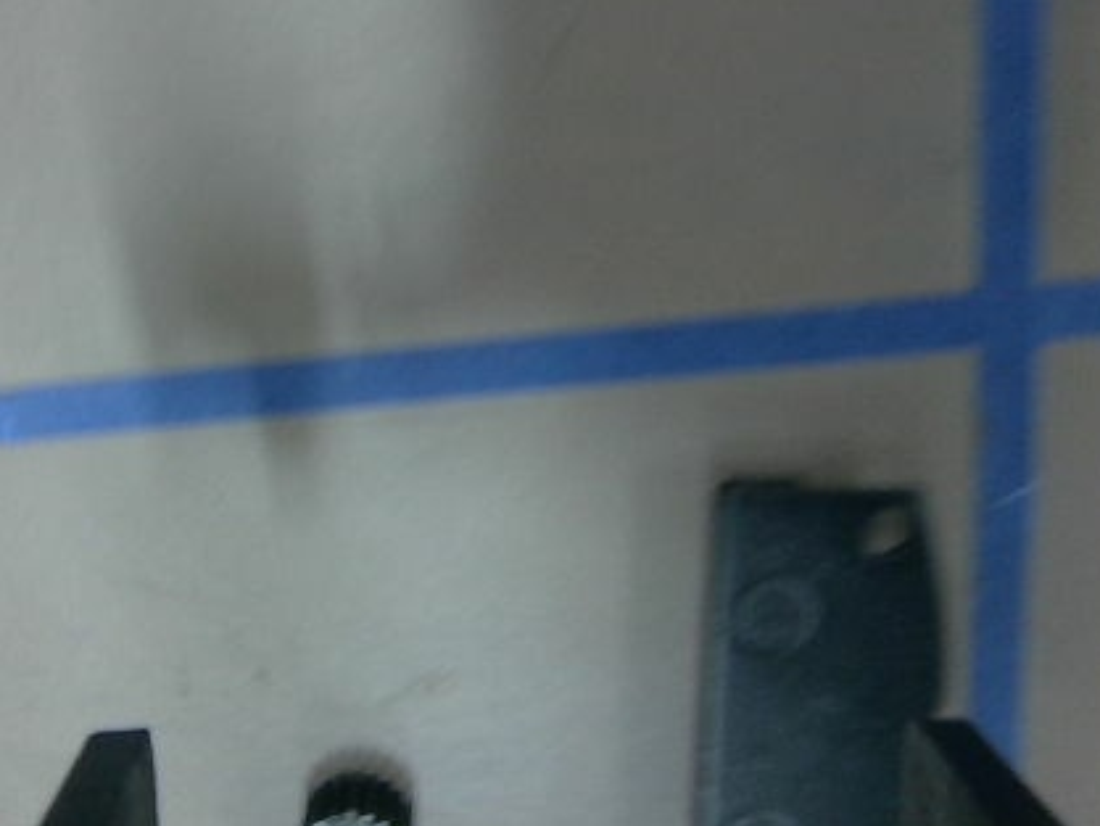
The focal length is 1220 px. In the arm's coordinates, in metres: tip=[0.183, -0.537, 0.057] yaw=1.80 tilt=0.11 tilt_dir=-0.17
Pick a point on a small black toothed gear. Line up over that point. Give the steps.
Small black toothed gear: pixel (357, 819)
Where the gripper would land: (512, 563)
Gap right in the image ≈ -0.028 m
Gap up in the image ≈ -0.047 m
Image right, in the arm's axes = (cos(yaw), sin(yaw)) = (cos(1.80), sin(1.80)) = (-0.227, 0.974)
Image up, in the arm's axes = (-sin(yaw), cos(yaw)) = (-0.974, -0.227)
Move = gap right * image right + gap up * image up = -0.028 * (-0.227, 0.974) + (-0.047) * (-0.974, -0.227) = (0.052, -0.017) m
New position = tip + move = (0.183, -0.537) + (0.052, -0.017) = (0.235, -0.554) m
Distance to move = sqrt(0.052^2 + (-0.017)^2) = 0.055 m
Lined up to begin with (within 0.02 m)? 0.055 >= 0.02, so no
